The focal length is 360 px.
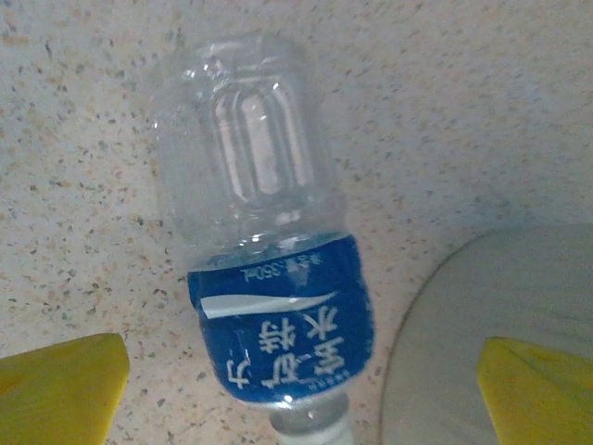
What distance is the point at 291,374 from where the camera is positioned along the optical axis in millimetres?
114

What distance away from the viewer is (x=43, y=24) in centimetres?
14.2

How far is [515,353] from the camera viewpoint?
0.258ft

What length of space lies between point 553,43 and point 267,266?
29.3 cm

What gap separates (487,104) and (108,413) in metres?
0.261

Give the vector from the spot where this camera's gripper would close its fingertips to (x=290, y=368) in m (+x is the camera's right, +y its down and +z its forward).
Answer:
(-0.003, 0.012, 0.021)

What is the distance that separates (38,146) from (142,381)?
0.340ft

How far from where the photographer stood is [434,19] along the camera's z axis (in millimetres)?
222

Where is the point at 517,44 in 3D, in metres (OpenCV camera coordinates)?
(0.156, -0.125, 0.251)

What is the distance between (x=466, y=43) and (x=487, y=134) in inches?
2.40

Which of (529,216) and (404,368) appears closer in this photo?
(404,368)

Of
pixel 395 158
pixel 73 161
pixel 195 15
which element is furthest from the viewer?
pixel 395 158

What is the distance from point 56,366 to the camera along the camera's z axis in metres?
0.071

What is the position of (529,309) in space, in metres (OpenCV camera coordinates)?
(0.092, 0.035, 0.142)

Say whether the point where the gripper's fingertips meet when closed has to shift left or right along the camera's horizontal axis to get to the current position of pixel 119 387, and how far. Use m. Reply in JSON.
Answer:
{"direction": "left", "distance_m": 0.047}

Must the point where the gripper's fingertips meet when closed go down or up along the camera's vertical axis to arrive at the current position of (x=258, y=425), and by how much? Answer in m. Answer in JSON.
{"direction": "down", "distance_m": 0.061}

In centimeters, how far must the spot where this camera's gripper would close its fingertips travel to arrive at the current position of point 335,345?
2.7

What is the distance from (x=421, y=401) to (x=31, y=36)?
22.8cm

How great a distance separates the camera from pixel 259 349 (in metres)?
0.114

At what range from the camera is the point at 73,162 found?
144mm

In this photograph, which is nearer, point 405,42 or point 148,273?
point 148,273

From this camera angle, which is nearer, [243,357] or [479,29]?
[243,357]

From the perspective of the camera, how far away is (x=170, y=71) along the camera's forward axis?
160 mm

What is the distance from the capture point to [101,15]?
0.491ft

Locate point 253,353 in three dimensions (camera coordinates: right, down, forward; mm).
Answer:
(-14, 42, 115)

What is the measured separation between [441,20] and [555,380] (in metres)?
0.225

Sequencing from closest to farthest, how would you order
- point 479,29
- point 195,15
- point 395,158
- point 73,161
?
point 73,161 < point 195,15 < point 395,158 < point 479,29
